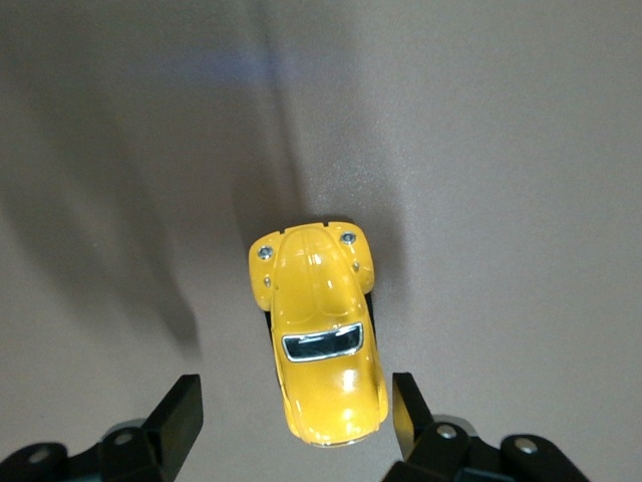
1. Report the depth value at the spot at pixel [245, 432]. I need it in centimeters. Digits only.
18.6
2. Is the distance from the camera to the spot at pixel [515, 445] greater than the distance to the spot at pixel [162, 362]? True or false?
false
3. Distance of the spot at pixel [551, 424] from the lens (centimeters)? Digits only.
20.2
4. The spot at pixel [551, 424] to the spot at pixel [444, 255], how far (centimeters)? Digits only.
11.9
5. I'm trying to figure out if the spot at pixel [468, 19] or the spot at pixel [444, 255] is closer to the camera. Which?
spot at pixel [468, 19]
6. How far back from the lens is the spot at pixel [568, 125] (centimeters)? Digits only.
15.1
